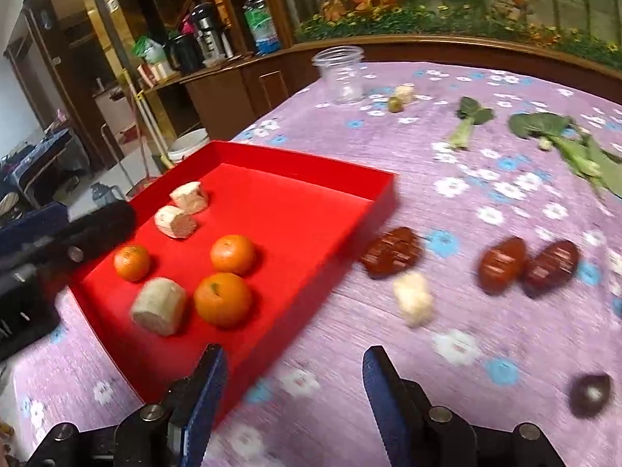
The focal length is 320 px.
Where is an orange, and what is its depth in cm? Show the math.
Location: (221, 298)
Opposite edges: (203, 280), (243, 320)
Size in the image = sqrt((243 - 203)^2 + (320 - 280)^2) = 57 px
Physical size: about 3.6 cm
Depth = focal length * physical size / size in the image = 320 * 3.6 / 57 = 20.2 cm
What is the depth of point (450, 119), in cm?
34.5
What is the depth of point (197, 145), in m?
1.75
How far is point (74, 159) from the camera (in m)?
3.08
